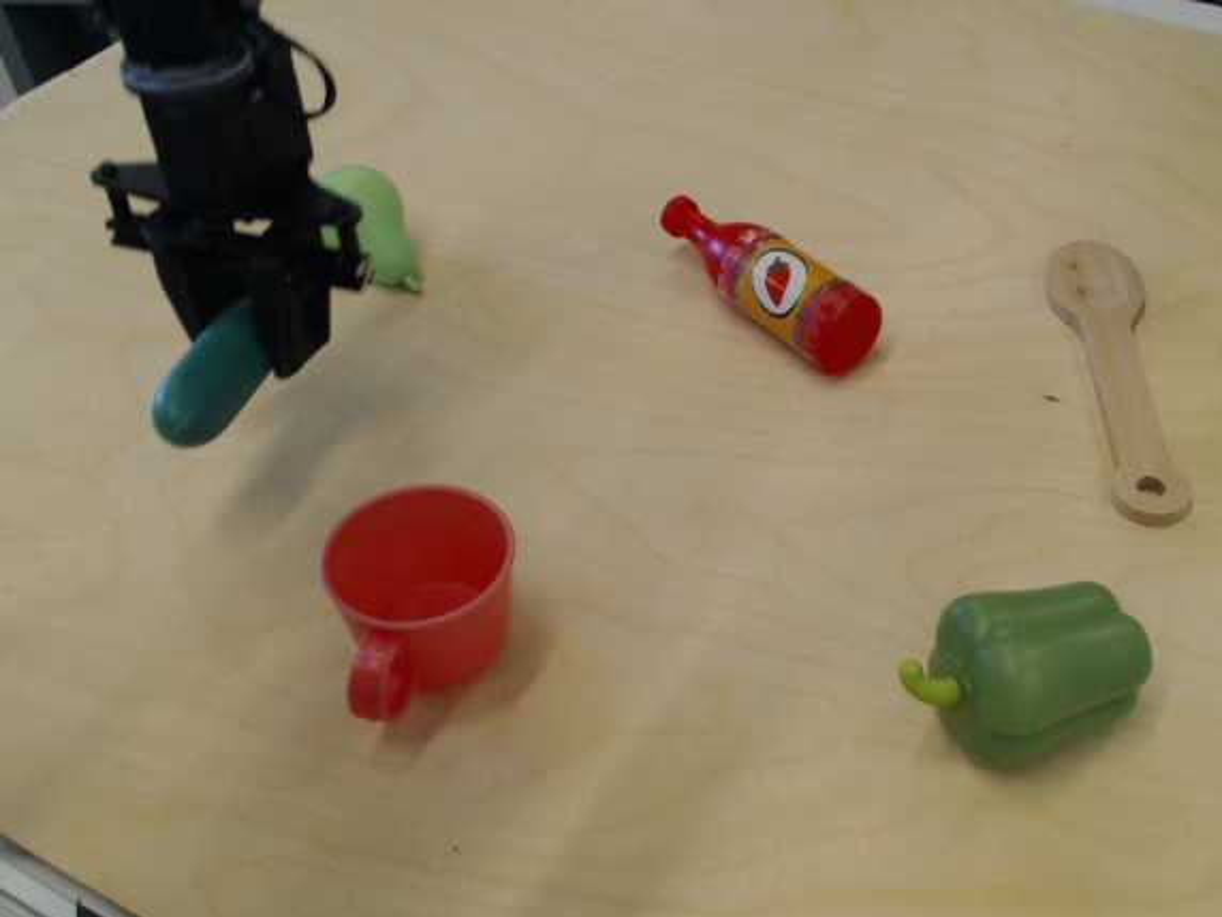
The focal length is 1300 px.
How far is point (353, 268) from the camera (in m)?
0.434
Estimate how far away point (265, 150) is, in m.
0.431
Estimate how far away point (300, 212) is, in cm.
42.6
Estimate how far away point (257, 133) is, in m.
0.424
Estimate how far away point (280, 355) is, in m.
0.459
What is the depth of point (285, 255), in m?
0.433
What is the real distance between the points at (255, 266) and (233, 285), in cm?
4.9
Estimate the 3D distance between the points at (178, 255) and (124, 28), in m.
0.080
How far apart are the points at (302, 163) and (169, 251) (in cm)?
5.4
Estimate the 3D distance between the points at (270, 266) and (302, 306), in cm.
3.3
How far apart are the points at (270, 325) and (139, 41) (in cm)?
9.9
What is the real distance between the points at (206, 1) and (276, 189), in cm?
6.8
